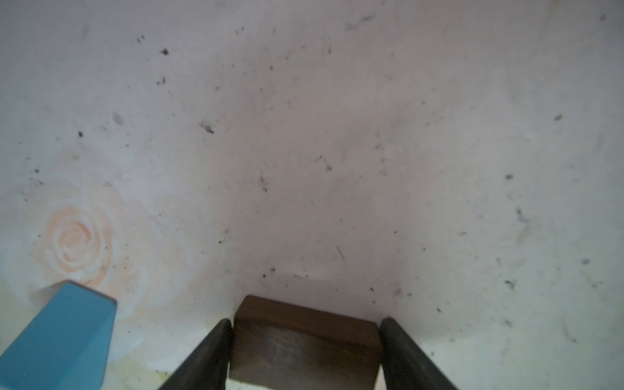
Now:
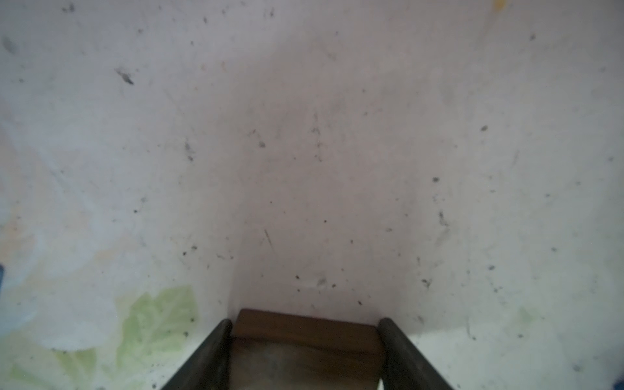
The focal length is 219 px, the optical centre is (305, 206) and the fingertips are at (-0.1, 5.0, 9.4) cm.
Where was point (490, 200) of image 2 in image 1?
[574, 190]
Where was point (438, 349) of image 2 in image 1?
[530, 354]
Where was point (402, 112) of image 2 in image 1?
[464, 116]
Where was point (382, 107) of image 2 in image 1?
[444, 115]
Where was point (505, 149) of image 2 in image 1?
[585, 135]
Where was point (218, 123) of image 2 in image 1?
[288, 155]
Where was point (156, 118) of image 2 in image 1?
[234, 158]
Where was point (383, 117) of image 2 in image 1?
[445, 123]
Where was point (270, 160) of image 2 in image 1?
[338, 181]
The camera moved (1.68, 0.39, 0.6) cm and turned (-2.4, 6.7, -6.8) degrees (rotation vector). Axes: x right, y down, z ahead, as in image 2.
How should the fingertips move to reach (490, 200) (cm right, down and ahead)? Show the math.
Match in image 1: (574, 190)
Lens distortion: small
With the camera's turn undone = (574, 190) rotated by (2.4, -6.7, 6.8) degrees = (518, 210)
Disparity in x = 518 − 490 = 28 px
Pixels from centre = 518 − 305 = 213 px
Depth = (focal length × move right − pixels from centre × move ahead) ÷ disparity = (219 × 1.68 − 213 × 0.6) ÷ 28 = (367.92 − 127.8) ÷ 28 = 240.12 ÷ 28 = 8.6 cm
Right of the camera = (x − centre x) × depth ÷ focal length = (490 − 305) × 8.6 ÷ 219 = 7.3 cm
Down from the camera = (y − centre y) × depth ÷ focal length = (200 − 206) × 8.6 ÷ 219 = -0.2 cm
Offset = (right, down, depth) − fingertips = (7.3, -0.2, 8.6) − (-0.1, 5.0, 9.4) = (7.4, -5.2, -0.8) cm
Between the fingers? no
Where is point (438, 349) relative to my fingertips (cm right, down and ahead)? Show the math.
Match in image 1: (530, 354)
Lens distortion: small, but non-square pixels can throw off triangulation
Depth by eye ≈ 9.9 cm
Right of the camera ≈ 6.0 cm
Down from the camera ≈ 6.0 cm
Offset = (right, down, depth) − fingertips = (6.0, 6.0, 9.9) − (-0.1, 5.0, 9.4) = (6.1, 1.0, 0.5) cm
Between the fingers? no
